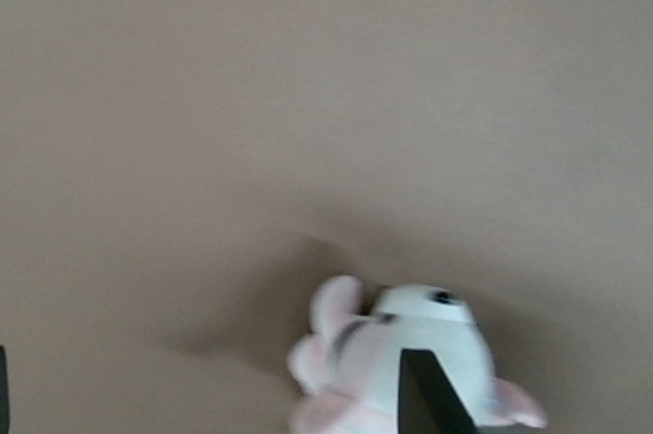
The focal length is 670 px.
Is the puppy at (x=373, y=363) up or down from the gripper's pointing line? Down
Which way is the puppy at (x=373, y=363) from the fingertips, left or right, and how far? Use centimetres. Right 9.1 centimetres
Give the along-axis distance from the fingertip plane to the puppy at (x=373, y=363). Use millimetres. 243 millimetres
